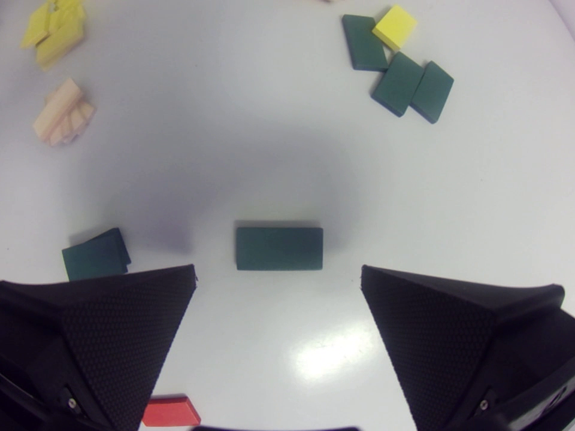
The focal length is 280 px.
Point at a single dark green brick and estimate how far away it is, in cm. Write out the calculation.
Location: (279, 248)
Edge pixels: (236, 249), (322, 249)
Span in pixels = 322 - 236 = 86 px
Actual span ≈ 4.2 cm
Depth = focal length · actual span / span in pixels = 280 · 4.2 / 86 = 13.7 cm
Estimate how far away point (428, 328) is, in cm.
6.3
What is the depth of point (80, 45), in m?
0.136
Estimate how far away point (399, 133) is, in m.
0.145
